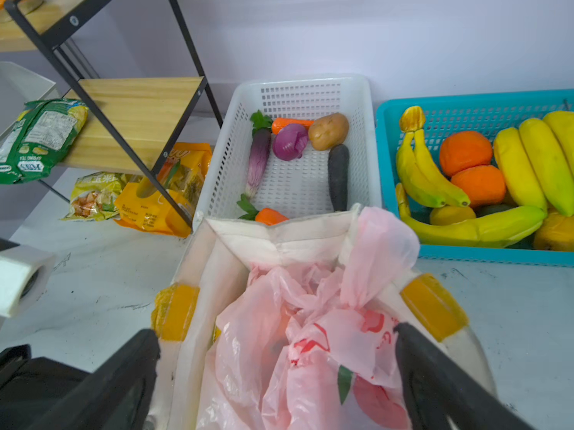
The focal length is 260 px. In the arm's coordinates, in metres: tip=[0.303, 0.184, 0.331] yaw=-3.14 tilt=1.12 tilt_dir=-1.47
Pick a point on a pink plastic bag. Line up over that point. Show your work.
Pink plastic bag: pixel (307, 347)
Spot straight below the gripper: (302, 368)
Error right in the image: about 0.004 m
Error up in the image: about 0.012 m
Image right, in the arm's axes = (cos(yaw), sin(yaw)) = (cos(-3.14), sin(-3.14)) = (-1.000, -0.002)
Image up, in the arm's axes = (-sin(yaw), cos(yaw)) = (0.002, -1.000)
Move = error right * image right + error up * image up = 0.004 * (-1.000, -0.002) + 0.012 * (0.002, -1.000) = (-0.004, -0.012) m
New position = tip + move = (0.303, 0.184) + (-0.004, -0.012) = (0.299, 0.172) m
Length of the move = sqrt((-0.004)^2 + (-0.012)^2) = 0.013 m
Lined up before moving (within 0.02 m)? 0.013 < 0.02, so yes
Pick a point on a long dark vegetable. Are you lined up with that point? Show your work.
Long dark vegetable: pixel (338, 175)
Spot straight below the gripper: (302, 368)
Error right in the image: about 0.070 m
Error up in the image: about 0.278 m
Image right, in the arm's axes = (cos(yaw), sin(yaw)) = (cos(-3.14), sin(-3.14)) = (-1.000, -0.002)
Image up, in the arm's axes = (-sin(yaw), cos(yaw)) = (0.002, -1.000)
Move = error right * image right + error up * image up = 0.070 * (-1.000, -0.002) + 0.278 * (0.002, -1.000) = (-0.069, -0.278) m
New position = tip + move = (0.303, 0.184) + (-0.069, -0.278) = (0.234, -0.094) m
Length of the move = sqrt((-0.069)^2 + (-0.278)^2) = 0.286 m
Lined up (within 0.02 m)? 0.286 >= 0.02, so no
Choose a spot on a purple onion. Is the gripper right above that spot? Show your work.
Purple onion: pixel (289, 141)
Spot straight below the gripper: (302, 368)
Error right in the image: about -0.009 m
Error up in the image: about 0.346 m
Image right, in the arm's axes = (cos(yaw), sin(yaw)) = (cos(-3.14), sin(-3.14)) = (-1.000, -0.002)
Image up, in the arm's axes = (-sin(yaw), cos(yaw)) = (0.002, -1.000)
Move = error right * image right + error up * image up = -0.009 * (-1.000, -0.002) + 0.346 * (0.002, -1.000) = (0.010, -0.346) m
New position = tip + move = (0.303, 0.184) + (0.010, -0.346) = (0.313, -0.162) m
Length of the move = sqrt(0.010^2 + (-0.346)^2) = 0.346 m
Lined up (within 0.02 m)? 0.346 >= 0.02, so no
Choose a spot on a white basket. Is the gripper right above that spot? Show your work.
White basket: pixel (364, 99)
Spot straight below the gripper: (302, 368)
Error right in the image: about 0.131 m
Error up in the image: about 0.379 m
Image right, in the arm's axes = (cos(yaw), sin(yaw)) = (cos(-3.14), sin(-3.14)) = (-1.000, -0.002)
Image up, in the arm's axes = (-sin(yaw), cos(yaw)) = (0.002, -1.000)
Move = error right * image right + error up * image up = 0.131 * (-1.000, -0.002) + 0.379 * (0.002, -1.000) = (-0.130, -0.379) m
New position = tip + move = (0.303, 0.184) + (-0.130, -0.379) = (0.173, -0.195) m
Length of the move = sqrt((-0.130)^2 + (-0.379)^2) = 0.401 m
Lined up (within 0.02 m)? 0.401 >= 0.02, so no
